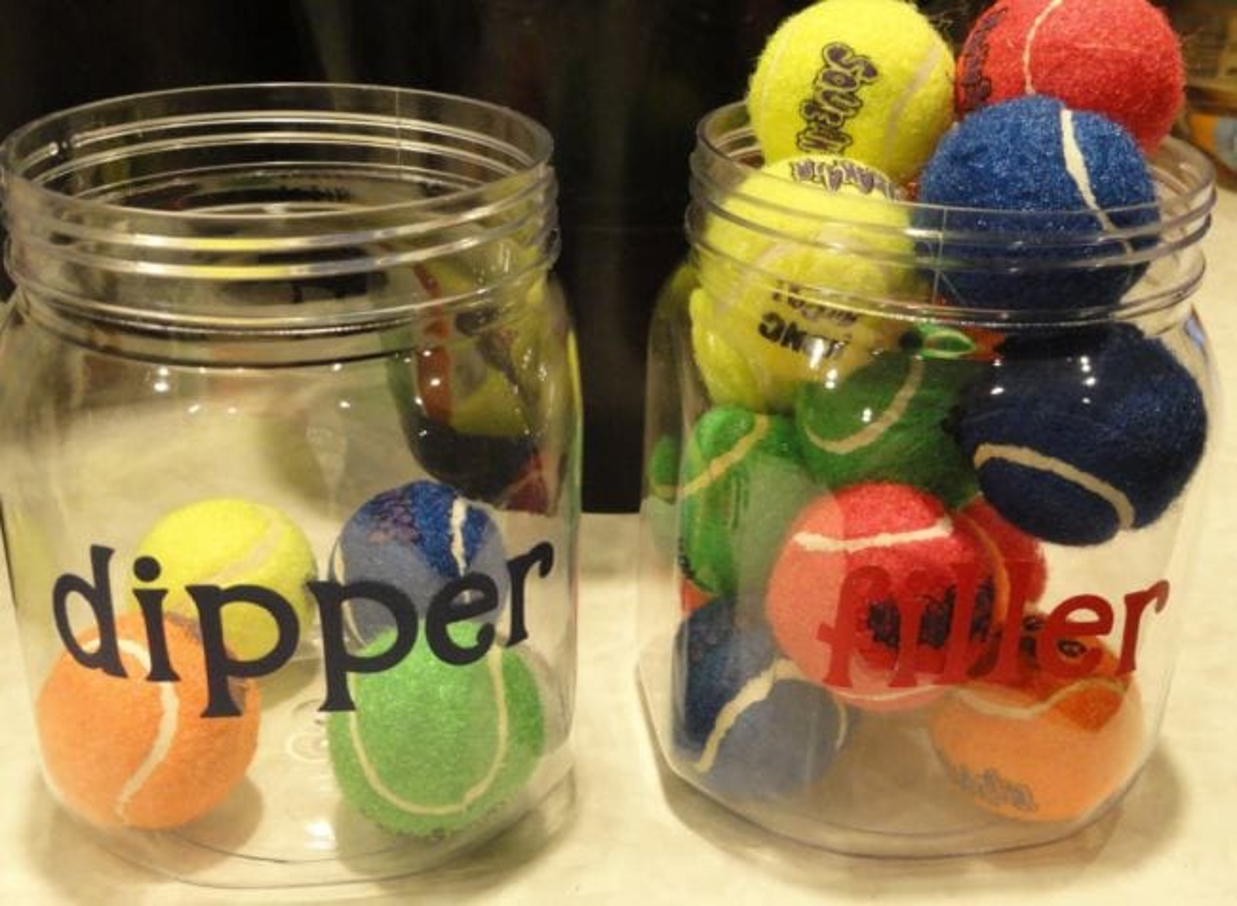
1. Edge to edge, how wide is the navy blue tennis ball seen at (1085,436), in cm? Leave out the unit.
5.2
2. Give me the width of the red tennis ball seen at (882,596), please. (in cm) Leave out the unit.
5.1
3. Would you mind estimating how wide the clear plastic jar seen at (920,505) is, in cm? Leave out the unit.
12.5
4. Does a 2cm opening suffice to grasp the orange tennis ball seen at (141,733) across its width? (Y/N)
N
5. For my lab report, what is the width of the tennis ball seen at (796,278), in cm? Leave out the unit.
5.0
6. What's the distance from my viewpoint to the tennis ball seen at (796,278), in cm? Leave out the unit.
49.2
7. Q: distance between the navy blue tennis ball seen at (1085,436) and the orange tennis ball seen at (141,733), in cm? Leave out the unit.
21.8
